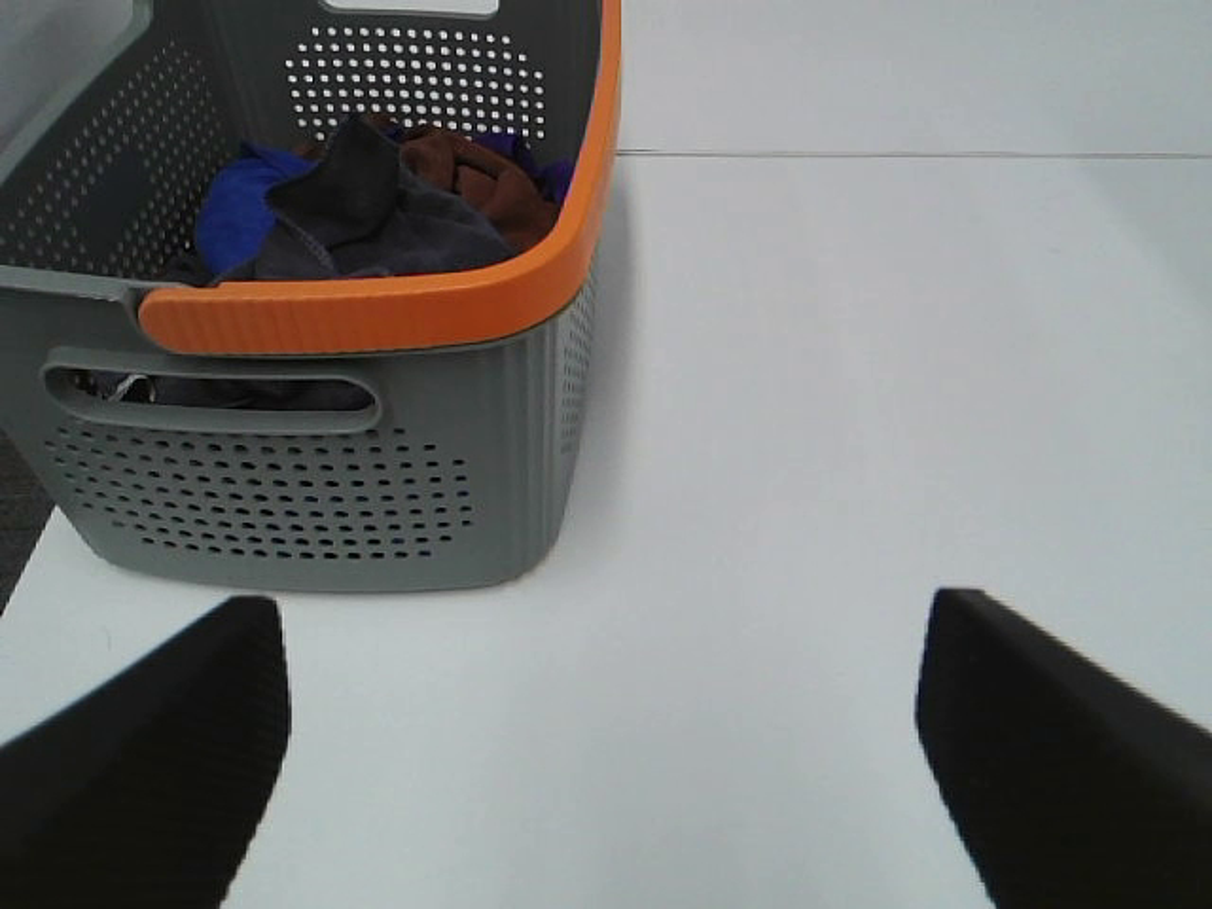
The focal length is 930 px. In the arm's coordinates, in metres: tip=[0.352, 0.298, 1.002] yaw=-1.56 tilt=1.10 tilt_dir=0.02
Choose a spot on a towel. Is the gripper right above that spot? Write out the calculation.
Towel: pixel (387, 214)
Spot straight below the gripper: below the image
Error right in the image ~ -0.114 m
Error up in the image ~ 0.364 m
Image right, in the arm's axes = (cos(yaw), sin(yaw)) = (cos(-1.56), sin(-1.56)) = (0.011, -1.000)
Image up, in the arm's axes = (-sin(yaw), cos(yaw)) = (1.000, 0.011)
Move = error right * image right + error up * image up = -0.114 * (0.011, -1.000) + 0.364 * (1.000, 0.011) = (0.363, 0.118) m
Goal = tip + move = (0.352, 0.298) + (0.363, 0.118) = (0.715, 0.416) m
Distance to move = sqrt(0.363**2 + 0.118**2) = 0.382 m
Lined up (within 0.02 m)? 0.382 >= 0.02, so no
